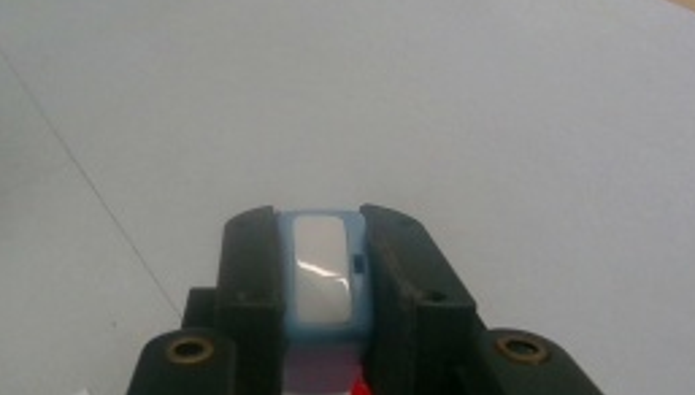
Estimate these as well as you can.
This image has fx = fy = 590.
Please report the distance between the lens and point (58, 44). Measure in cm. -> 28.5
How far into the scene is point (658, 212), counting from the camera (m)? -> 0.231
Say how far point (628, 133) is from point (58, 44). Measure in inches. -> 10.5
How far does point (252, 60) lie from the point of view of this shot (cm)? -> 28.3
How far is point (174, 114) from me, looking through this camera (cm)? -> 25.3
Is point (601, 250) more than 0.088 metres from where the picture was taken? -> yes
